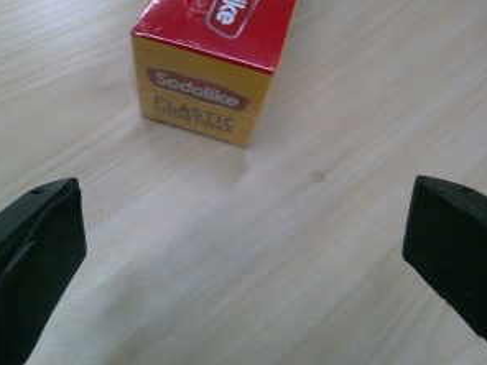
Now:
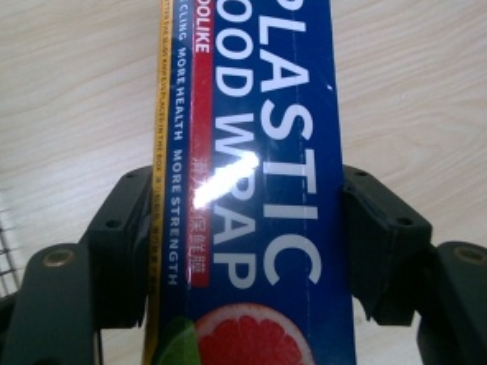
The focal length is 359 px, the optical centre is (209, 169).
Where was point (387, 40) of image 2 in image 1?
out of view
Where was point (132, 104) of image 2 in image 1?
out of view
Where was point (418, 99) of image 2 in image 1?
out of view
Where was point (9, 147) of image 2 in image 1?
out of view
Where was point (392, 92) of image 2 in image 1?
out of view
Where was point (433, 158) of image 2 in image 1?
out of view
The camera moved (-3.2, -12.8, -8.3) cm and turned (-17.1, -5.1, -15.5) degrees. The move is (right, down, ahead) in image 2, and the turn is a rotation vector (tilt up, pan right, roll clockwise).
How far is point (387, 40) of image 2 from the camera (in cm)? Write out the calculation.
Match in image 1: out of view, so can't triangulate
Depth ≈ 26.5 cm
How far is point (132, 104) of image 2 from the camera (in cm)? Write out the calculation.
Match in image 1: out of view, so can't triangulate
Depth ≈ 24.1 cm
